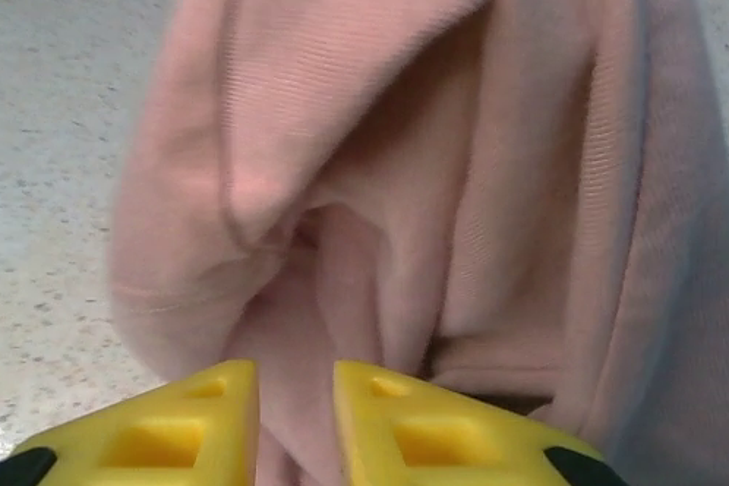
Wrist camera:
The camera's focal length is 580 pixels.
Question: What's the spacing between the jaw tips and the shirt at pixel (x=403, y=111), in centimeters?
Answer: ~4.8cm

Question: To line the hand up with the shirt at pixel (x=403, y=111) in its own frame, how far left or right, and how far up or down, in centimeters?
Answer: 1.7cm right, 4.1cm up

